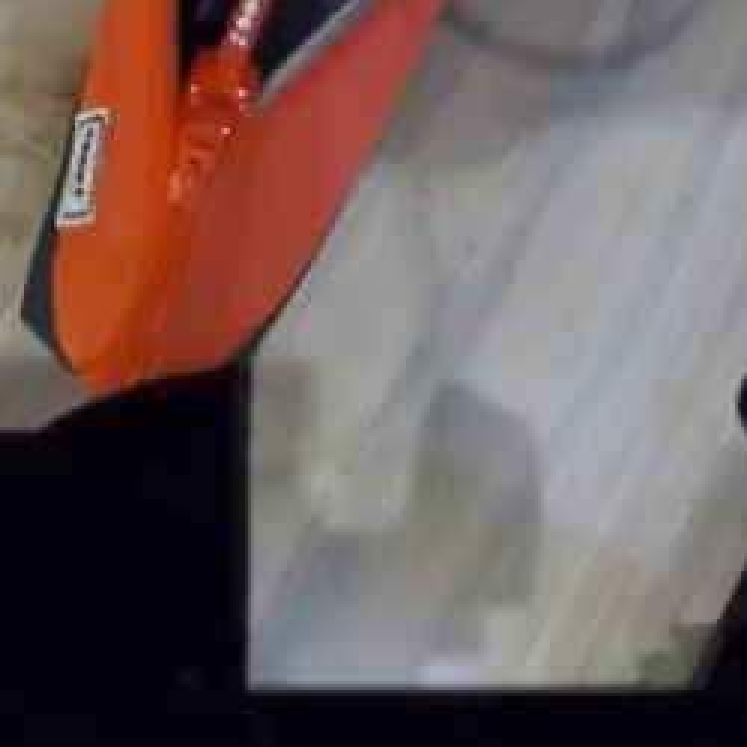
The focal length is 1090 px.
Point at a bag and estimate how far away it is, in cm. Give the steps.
Location: (165, 270)
Edges: (102, 2), (385, 124)
Size in pixels = √((385 − 102)² + (124 − 2)²) = 308 px
Physical size ≈ 9.2 cm
Distance from the camera = focal length × physical size / size in pixels = 1090 × 9.2 / 308 = 32.6 cm
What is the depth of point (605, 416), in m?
0.40
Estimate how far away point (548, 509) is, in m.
0.40
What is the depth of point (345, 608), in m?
0.38
